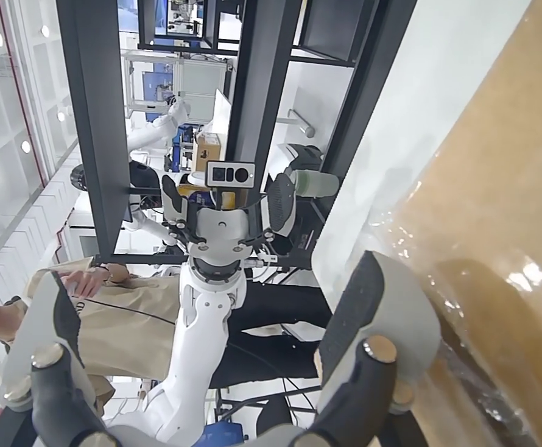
range to the point at <266, 53> (millimetres) ... 565
the point at <276, 232> z distance from camera (millimetres) ... 284
the point at <383, 288> distance from lens (millimetres) ... 86
more remote of the point at <527, 240> and the point at <436, 237> ... point at <436, 237>
